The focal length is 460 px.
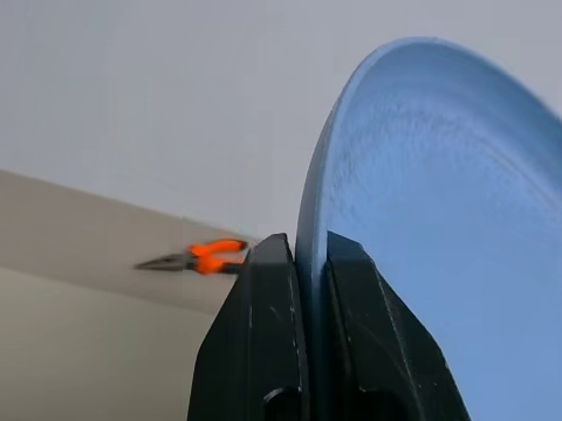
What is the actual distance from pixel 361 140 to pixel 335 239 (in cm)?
6.5

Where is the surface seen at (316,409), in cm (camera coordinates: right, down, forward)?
(0.5, 3.1, 7.1)

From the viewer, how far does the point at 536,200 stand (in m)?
0.208

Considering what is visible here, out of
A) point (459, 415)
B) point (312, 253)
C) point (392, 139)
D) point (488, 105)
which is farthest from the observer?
point (488, 105)

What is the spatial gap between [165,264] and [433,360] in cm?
44.7

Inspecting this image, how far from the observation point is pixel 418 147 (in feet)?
0.544

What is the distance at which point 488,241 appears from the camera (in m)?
0.178

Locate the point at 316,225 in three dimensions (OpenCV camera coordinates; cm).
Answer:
(0.6, 0.3, 8.5)

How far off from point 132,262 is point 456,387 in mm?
449

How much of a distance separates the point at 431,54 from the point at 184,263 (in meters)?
0.386

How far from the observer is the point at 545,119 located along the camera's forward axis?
0.207 m

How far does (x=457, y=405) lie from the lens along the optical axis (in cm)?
6.2

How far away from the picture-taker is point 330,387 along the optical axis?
2.74 inches

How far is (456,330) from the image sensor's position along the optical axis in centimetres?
14.6

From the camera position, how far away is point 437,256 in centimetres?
15.6

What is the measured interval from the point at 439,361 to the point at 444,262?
0.096 metres

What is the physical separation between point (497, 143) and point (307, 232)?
5.76 inches

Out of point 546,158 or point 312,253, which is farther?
point 546,158

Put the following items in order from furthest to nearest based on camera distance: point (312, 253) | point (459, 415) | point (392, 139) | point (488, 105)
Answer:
point (488, 105)
point (392, 139)
point (312, 253)
point (459, 415)

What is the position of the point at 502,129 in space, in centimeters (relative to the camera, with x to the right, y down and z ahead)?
(9.5, -3.5, 20.1)

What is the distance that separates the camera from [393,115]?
0.517ft

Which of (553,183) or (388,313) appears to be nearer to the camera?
(388,313)

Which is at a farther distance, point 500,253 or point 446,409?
point 500,253
